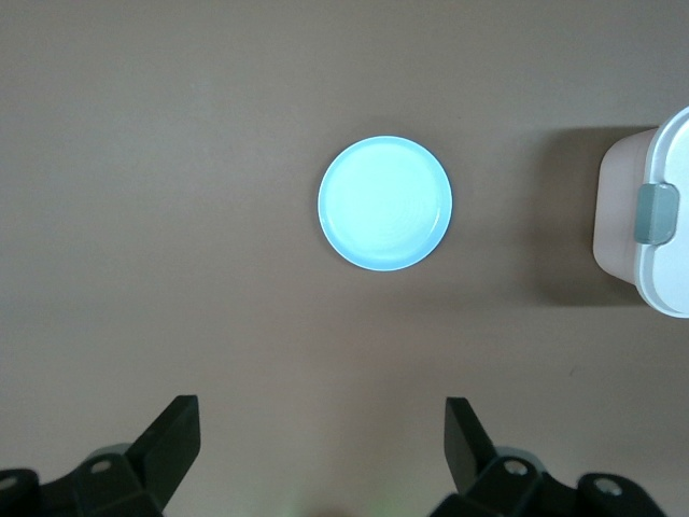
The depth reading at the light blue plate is 589 mm.
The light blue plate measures 185 mm across.
